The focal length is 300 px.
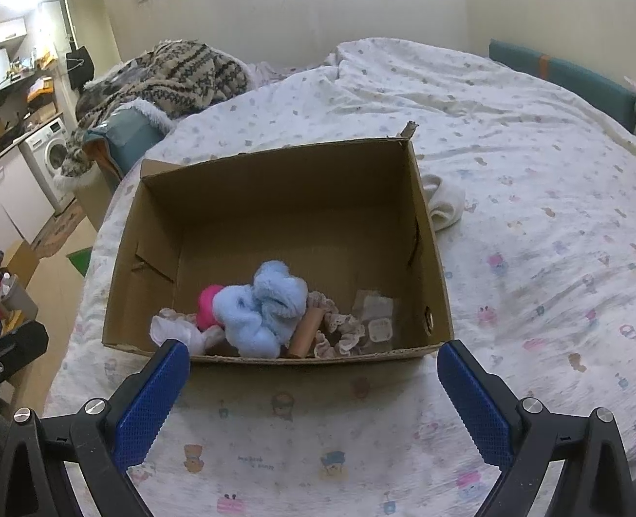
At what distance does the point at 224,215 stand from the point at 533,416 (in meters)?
0.35

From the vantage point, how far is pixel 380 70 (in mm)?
1048

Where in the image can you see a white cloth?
(442, 208)

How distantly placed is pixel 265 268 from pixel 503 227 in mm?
303

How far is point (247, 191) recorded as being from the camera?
31.0cm

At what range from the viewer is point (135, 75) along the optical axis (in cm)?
72.0

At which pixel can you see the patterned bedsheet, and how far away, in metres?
(562, 291), 0.253 metres

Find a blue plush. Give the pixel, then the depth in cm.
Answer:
(265,310), 23.2 cm

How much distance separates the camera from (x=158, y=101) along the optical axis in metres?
0.62

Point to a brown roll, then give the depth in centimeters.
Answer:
(305, 335), 24.5 centimeters

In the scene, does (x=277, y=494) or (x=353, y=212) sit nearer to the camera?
(x=277, y=494)

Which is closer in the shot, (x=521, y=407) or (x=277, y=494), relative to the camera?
(x=521, y=407)

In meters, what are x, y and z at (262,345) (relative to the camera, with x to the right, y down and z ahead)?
(-0.042, 0.066, 0.217)

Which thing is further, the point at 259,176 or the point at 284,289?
the point at 259,176

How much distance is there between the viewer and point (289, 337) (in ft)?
0.79

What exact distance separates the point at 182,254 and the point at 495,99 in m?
0.96

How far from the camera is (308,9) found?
120.2cm

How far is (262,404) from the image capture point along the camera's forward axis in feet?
0.79

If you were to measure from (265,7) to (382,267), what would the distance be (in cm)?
165.0

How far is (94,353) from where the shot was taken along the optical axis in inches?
10.96

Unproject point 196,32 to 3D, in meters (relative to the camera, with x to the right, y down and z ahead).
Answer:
(-0.670, -1.257, 1.213)

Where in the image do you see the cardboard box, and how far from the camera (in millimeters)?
(270, 198), 325 millimeters
